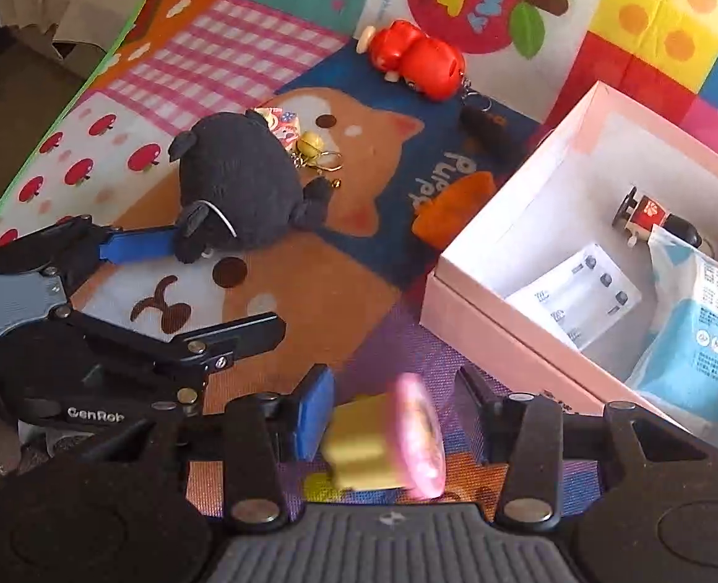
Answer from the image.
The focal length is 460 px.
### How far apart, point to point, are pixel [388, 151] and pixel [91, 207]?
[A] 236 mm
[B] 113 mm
A

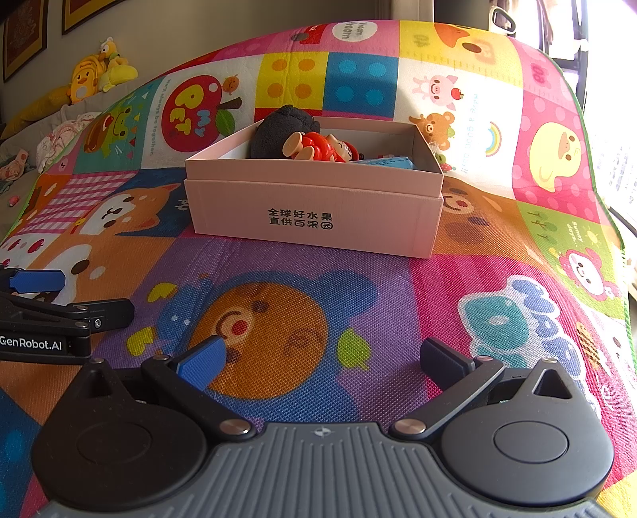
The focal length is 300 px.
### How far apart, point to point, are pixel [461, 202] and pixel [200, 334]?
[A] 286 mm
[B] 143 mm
A

